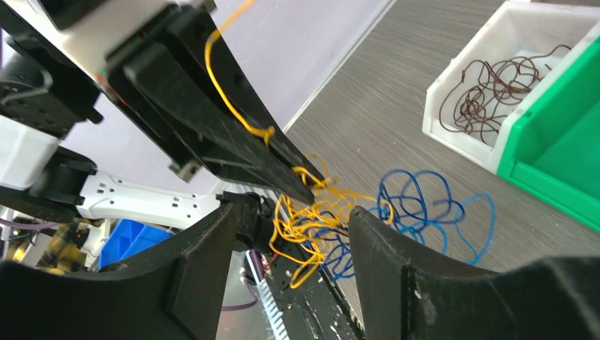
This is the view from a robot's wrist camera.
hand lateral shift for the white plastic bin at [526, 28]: 0.291 m to the right
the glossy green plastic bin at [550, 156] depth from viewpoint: 0.342 m
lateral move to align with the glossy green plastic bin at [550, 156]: 0.291 m to the right
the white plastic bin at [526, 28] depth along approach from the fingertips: 0.298 m
